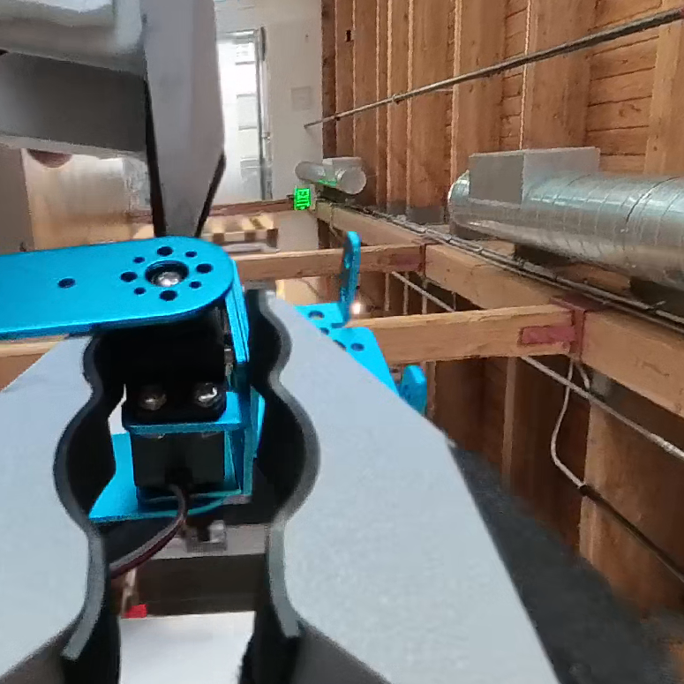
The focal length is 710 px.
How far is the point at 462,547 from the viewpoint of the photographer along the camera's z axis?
84 millimetres

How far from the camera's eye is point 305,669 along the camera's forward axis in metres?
0.070

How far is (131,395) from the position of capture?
130 millimetres

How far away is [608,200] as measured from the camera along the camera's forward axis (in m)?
2.830

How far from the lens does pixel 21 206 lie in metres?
1.038

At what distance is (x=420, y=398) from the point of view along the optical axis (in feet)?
0.602

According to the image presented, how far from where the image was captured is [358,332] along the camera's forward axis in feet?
0.583

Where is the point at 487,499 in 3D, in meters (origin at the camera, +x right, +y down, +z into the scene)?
(0.017, 0.020, 0.092)

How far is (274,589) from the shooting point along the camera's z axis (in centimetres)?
7.4

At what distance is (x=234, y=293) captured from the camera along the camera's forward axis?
140 millimetres
